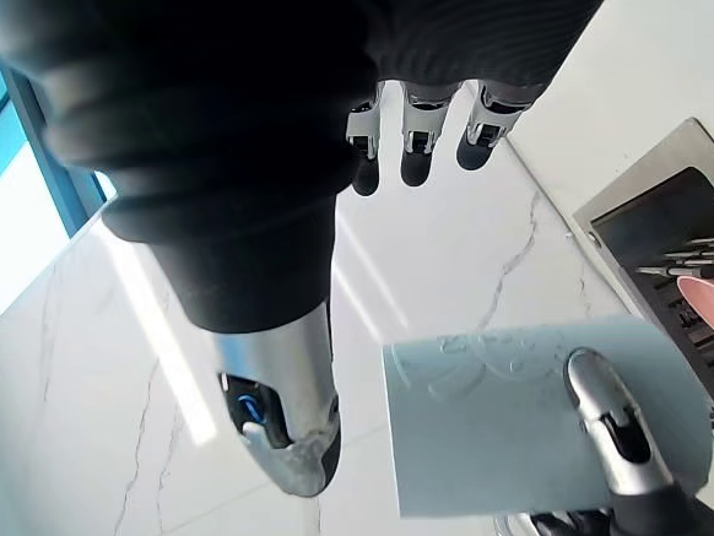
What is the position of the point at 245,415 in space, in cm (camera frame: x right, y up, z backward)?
(-2.2, -3.0, -7.2)

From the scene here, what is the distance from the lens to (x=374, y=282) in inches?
22.83

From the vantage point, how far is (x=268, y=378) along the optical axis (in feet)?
0.226

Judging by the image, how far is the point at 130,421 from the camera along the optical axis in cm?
65.2

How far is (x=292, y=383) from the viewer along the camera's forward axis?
0.234 feet

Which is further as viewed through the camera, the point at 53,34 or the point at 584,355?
the point at 584,355

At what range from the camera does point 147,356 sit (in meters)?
0.653

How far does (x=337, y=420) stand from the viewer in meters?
0.085

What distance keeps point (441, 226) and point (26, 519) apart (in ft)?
3.360

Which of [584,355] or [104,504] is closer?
[584,355]

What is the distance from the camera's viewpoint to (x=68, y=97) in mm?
47

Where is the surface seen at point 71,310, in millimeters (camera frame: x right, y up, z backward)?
(-572, -86, -710)

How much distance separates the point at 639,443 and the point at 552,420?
21 mm

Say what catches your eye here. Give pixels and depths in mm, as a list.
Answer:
- cup (534, 424): 113 mm

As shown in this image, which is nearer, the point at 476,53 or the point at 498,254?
the point at 476,53

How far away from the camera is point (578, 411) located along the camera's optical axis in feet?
0.345

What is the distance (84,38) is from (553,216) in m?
0.578
